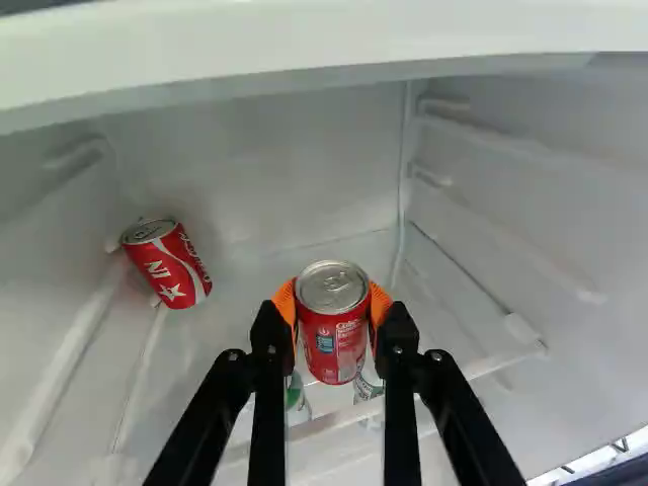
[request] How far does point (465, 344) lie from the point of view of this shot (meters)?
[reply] 0.339 m
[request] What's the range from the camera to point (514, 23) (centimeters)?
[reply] 6.6 cm
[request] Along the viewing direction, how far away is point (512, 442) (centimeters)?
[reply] 30.0 cm
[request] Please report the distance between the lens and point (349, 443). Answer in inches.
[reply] 12.8 in
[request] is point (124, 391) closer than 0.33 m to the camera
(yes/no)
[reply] yes
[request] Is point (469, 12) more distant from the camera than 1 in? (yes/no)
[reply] yes
